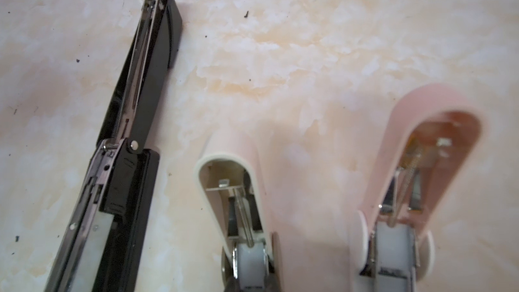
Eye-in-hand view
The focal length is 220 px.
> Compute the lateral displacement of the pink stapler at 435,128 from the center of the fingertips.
Right: 5.6 cm.
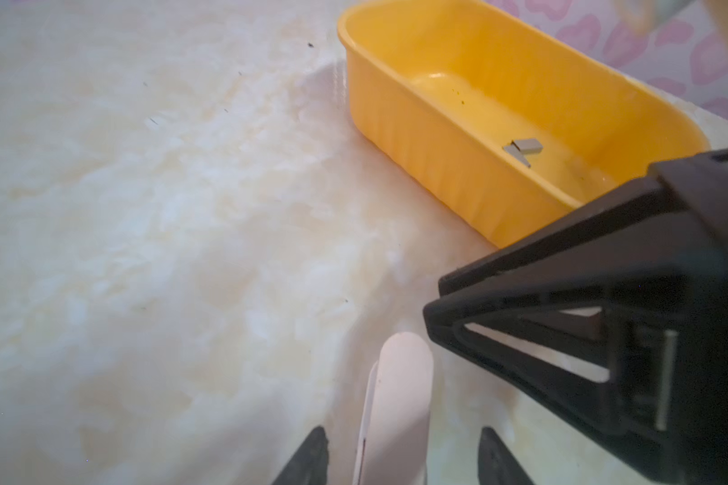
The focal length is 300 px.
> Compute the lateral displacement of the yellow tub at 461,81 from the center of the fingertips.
Right: 6.6 cm.
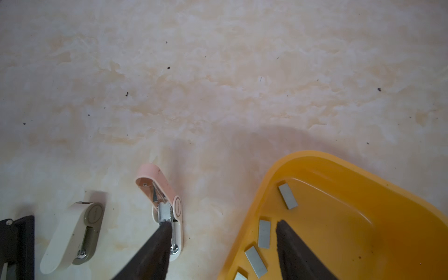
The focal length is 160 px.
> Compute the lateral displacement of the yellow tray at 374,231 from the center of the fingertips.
Right: 17.1 cm.
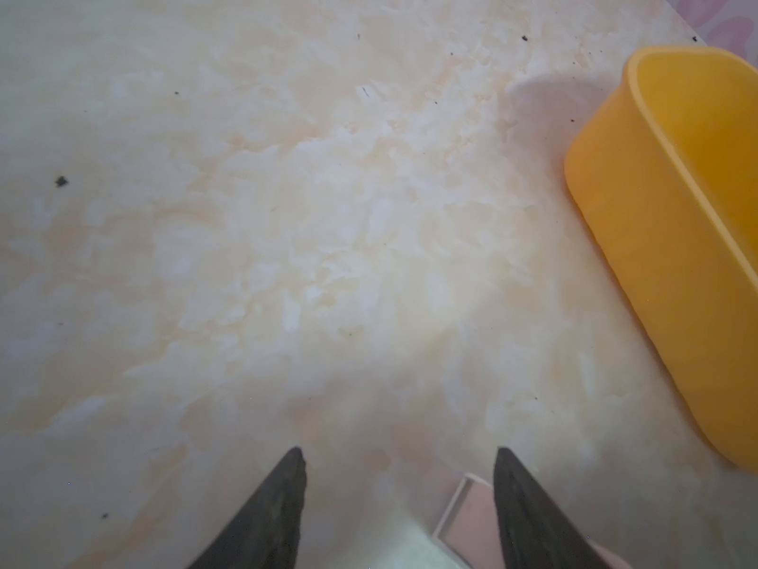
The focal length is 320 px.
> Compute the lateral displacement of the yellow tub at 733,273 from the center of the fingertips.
Right: 15.2 cm.
